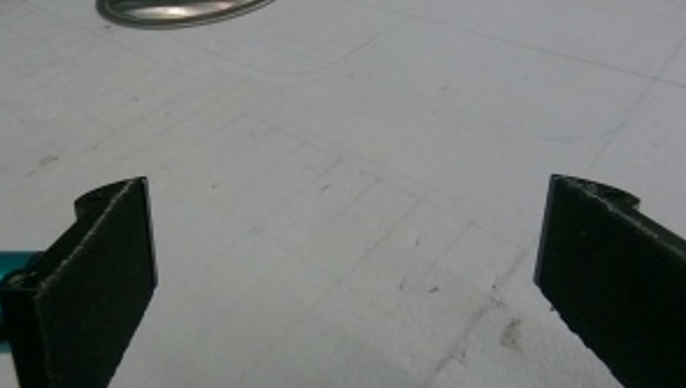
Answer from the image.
<question>Roughly how far is the surface at (559, 238) from the surface at (549, 126) in the actual scene? Tell me briefly.</question>
<answer>I get 13.5 cm.</answer>
<question>Roughly how far is the surface at (10, 33) from the surface at (473, 105) in the actual scene? Tell me briefly.</question>
<answer>I get 30.9 cm.</answer>
<question>Roughly how far is the surface at (212, 338) from the surface at (273, 82) in the actual scene? Tell me briefly.</question>
<answer>I get 14.8 cm.</answer>
<question>camera to the surface at (10, 33) distance pls
Tell me briefly.</question>
<answer>About 32.4 cm from the camera.</answer>
<question>Who's closer to the camera, the surface at (212, 338) or the surface at (273, 82)? Tell me briefly.</question>
<answer>It looks like the surface at (212, 338) is nearer.</answer>
